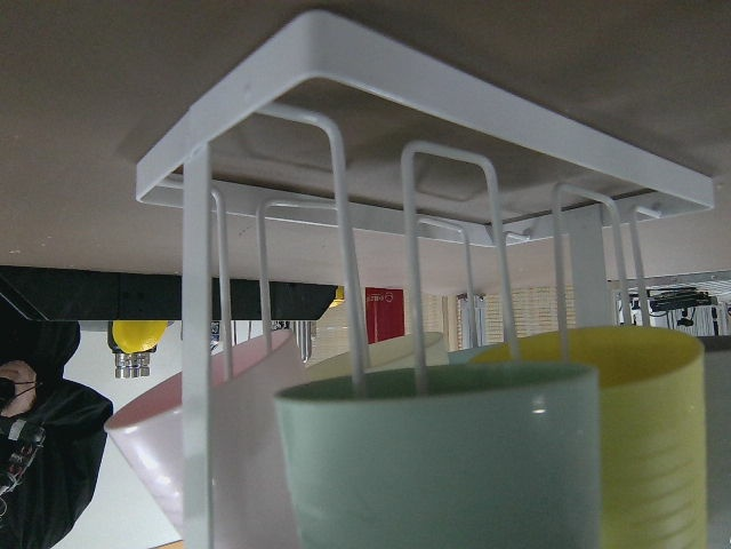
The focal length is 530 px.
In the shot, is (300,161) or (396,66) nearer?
(396,66)

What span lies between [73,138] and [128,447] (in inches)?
4.18

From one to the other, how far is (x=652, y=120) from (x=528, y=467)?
13.7cm

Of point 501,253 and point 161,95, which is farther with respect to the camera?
point 501,253

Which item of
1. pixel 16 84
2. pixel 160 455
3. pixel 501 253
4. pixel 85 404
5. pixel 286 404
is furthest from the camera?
pixel 85 404

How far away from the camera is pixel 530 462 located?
0.313 ft

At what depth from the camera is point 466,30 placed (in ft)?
0.401

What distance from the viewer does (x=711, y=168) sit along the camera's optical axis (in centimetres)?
23.4

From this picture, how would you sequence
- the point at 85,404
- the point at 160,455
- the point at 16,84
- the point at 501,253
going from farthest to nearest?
the point at 85,404 > the point at 501,253 > the point at 160,455 > the point at 16,84

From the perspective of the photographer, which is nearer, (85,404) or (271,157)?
(271,157)

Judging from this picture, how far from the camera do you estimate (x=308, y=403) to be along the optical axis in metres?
0.107

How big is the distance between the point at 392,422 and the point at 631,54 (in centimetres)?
11.1

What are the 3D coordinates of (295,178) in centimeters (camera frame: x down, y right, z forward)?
(-4.3, -3.1, 23.4)

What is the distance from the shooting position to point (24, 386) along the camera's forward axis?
129.5 cm

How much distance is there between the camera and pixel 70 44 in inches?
4.87

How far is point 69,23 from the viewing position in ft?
0.379

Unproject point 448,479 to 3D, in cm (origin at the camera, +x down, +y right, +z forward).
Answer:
(3.5, 1.4, 9.3)

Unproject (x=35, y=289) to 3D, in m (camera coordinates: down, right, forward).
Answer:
(0.011, -0.296, 0.475)

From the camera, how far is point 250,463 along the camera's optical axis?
17.6 centimetres

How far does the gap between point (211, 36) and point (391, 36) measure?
4.1 centimetres

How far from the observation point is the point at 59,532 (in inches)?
56.36

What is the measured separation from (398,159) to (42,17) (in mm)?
129

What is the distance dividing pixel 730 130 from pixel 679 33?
0.085 metres
